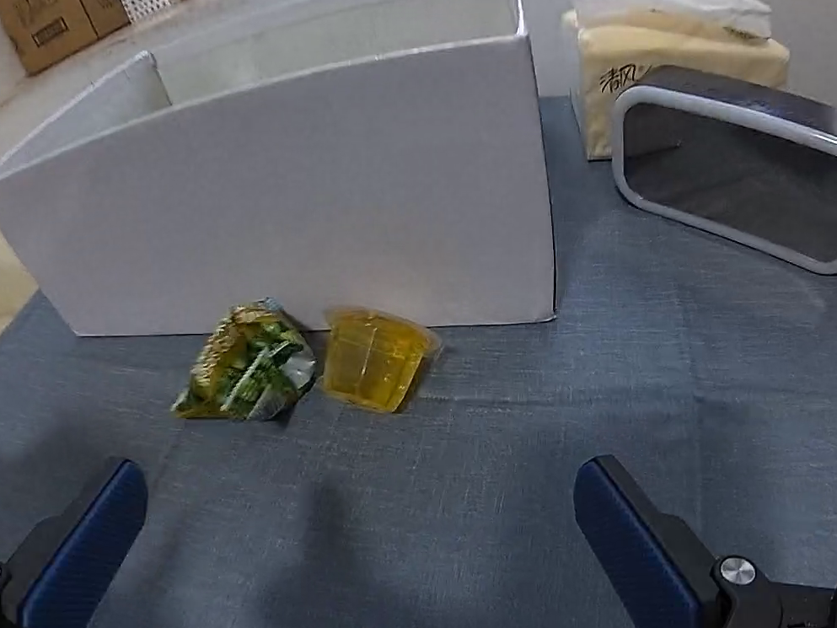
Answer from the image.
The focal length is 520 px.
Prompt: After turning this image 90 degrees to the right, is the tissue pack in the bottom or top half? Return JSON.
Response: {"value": "bottom"}

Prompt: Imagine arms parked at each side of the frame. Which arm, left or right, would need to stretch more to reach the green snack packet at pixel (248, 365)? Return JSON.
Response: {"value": "right"}

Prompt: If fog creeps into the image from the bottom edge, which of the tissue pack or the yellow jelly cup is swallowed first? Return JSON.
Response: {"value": "the yellow jelly cup"}

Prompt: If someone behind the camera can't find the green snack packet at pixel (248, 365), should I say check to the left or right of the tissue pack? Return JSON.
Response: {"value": "left"}

